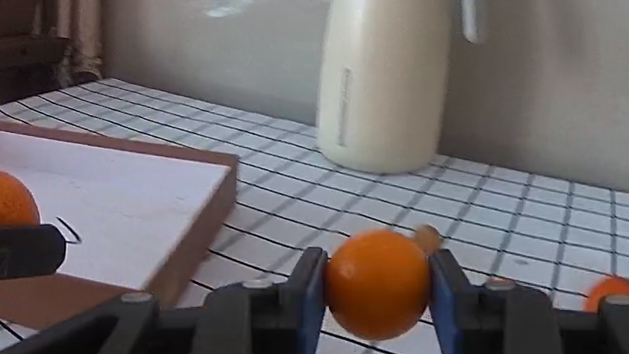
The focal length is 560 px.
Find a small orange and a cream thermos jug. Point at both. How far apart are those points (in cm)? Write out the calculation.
Small orange: at (377, 278), depth ≈ 13.1 cm
Cream thermos jug: at (385, 59), depth ≈ 55.7 cm
Offset in the image plane ≈ 10.8 cm
Depth offset = 55.7 - 13.1 = 42.6 cm
Total distance = √(offset in the image plane² + depth offset²) = √(10.8² + 42.6²) = 43.9 cm
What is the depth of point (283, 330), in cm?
9.4
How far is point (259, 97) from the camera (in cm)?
79.8
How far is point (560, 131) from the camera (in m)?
0.645
